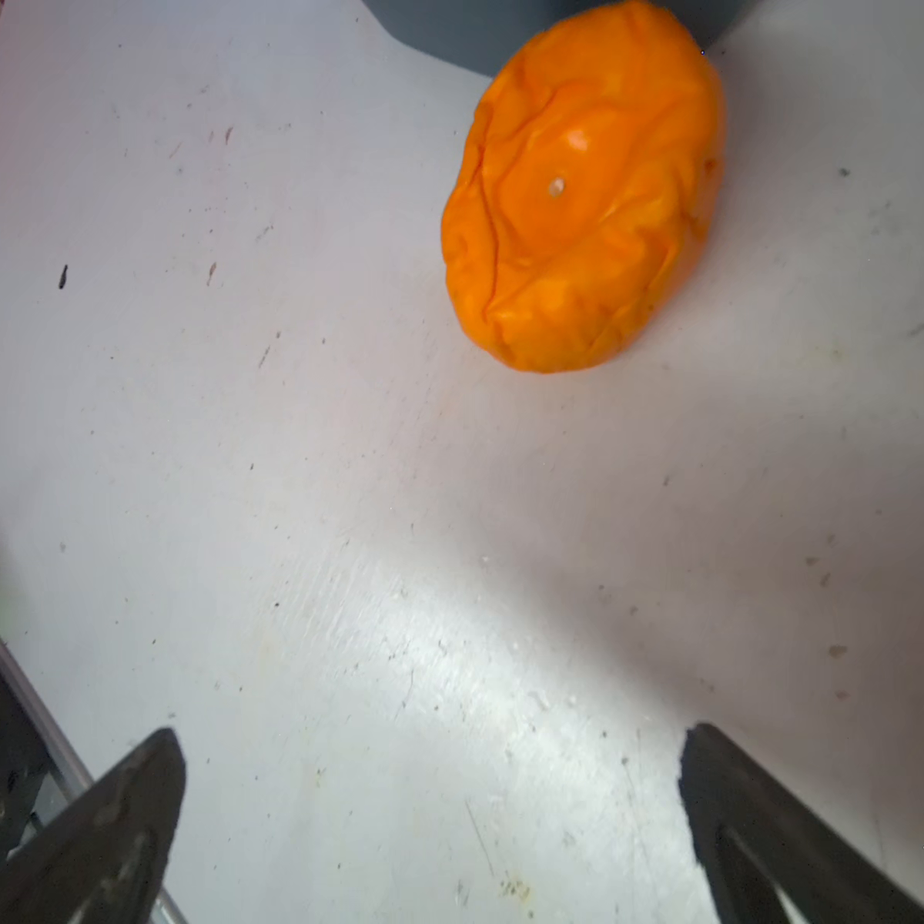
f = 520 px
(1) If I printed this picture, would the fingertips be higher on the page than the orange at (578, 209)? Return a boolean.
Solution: False.
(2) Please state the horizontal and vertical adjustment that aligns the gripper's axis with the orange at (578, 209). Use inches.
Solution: 1.3 in to the right / 3.3 in up.
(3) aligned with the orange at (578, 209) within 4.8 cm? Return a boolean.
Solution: False
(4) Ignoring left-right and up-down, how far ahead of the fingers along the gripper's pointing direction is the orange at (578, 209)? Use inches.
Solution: 2.8 in.
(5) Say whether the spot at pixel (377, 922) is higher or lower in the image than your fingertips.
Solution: Lower.
